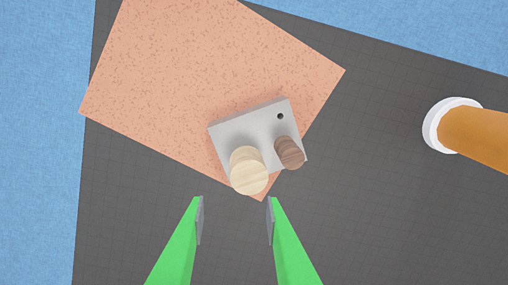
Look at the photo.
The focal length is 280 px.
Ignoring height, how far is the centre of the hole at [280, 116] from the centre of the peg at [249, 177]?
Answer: ~8.3 cm
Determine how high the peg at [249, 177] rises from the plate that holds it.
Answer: ~6.1 cm
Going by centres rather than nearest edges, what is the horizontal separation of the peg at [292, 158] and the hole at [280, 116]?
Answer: ~4.4 cm
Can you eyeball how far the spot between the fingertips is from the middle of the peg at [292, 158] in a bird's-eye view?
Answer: ~9.8 cm
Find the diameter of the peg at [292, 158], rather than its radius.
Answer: ~3.0 cm
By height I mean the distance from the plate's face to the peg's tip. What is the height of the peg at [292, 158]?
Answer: ~6.0 cm
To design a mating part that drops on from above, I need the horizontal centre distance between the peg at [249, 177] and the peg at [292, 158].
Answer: ~6.1 cm
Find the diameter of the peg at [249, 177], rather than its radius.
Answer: ~5.0 cm
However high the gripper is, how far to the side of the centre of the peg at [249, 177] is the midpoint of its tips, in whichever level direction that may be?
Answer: ~8.6 cm
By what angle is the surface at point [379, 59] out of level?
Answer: ~0°
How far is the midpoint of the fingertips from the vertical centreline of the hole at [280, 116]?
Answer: ~7.3 cm
